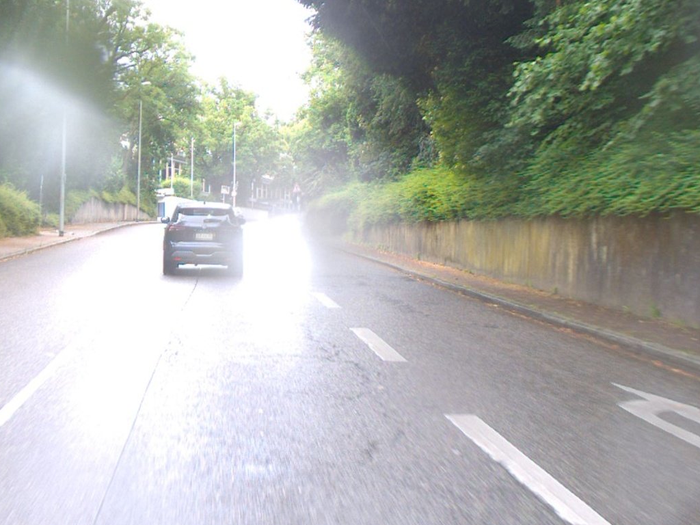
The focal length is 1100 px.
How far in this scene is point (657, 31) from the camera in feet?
50.5

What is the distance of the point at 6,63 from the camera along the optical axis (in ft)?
102

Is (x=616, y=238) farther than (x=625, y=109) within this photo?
No

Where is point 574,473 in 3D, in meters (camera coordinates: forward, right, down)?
(6.88, 1.34, 1.21)

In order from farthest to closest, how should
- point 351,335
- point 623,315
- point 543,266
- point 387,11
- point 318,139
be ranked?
point 318,139 > point 387,11 > point 543,266 > point 623,315 > point 351,335

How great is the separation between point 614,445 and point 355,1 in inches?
775

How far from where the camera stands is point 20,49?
32.0 meters

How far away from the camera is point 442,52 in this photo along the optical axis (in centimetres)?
2676

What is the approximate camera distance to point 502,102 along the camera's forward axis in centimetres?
2263

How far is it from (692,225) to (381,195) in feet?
82.1

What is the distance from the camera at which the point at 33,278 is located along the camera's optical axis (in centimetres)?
2224

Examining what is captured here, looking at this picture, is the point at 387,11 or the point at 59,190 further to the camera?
the point at 59,190

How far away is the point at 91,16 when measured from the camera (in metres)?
59.9

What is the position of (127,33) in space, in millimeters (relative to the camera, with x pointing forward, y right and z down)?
(75746, -15540, -15236)

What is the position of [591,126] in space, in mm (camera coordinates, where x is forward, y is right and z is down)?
(20685, 4414, -2386)

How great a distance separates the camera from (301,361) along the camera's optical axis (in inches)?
431

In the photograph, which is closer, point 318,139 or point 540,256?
point 540,256

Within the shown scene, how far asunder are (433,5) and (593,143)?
14.8 feet

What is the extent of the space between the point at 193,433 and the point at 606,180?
11.8m

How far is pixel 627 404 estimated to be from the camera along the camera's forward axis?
9.37 meters

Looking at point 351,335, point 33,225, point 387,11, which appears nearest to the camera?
point 351,335

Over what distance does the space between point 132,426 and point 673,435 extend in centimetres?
377

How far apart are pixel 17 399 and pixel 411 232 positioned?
2785 centimetres
